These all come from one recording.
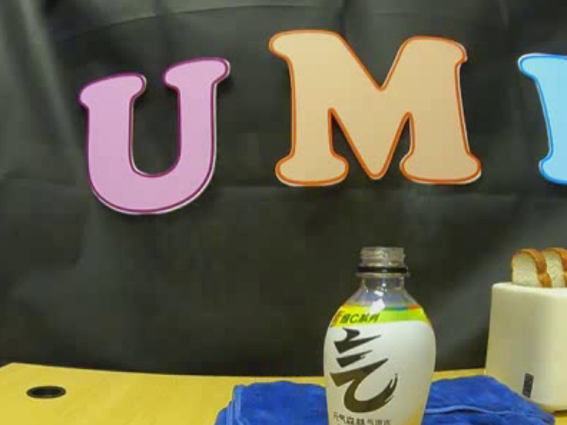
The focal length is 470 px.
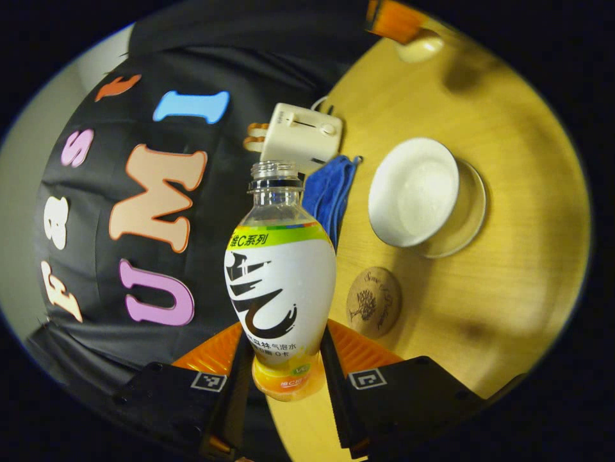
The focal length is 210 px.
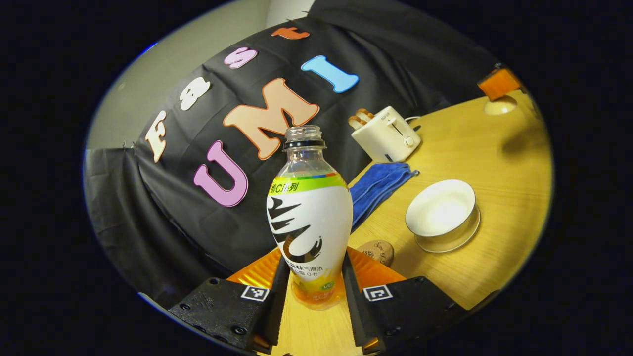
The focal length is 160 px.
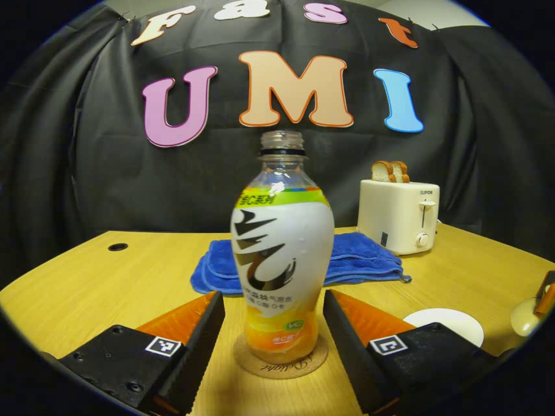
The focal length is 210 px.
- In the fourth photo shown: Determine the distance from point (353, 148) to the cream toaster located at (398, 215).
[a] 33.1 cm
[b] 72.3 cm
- a
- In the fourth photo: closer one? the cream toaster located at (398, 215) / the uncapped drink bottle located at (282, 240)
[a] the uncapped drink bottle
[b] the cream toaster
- a
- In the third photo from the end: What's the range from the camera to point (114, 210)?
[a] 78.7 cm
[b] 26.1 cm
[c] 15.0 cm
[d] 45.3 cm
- d
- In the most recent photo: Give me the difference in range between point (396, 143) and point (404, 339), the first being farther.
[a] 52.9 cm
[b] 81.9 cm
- a
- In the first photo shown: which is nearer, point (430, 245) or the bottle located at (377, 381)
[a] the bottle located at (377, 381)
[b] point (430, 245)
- a
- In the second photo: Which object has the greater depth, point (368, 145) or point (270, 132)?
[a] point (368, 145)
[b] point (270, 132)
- b
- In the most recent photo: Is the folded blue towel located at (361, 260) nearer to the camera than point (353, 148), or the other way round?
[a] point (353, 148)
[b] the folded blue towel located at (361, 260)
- b
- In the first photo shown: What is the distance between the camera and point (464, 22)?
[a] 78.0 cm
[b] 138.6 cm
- a
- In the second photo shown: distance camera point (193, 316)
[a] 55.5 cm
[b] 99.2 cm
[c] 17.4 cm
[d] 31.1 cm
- a
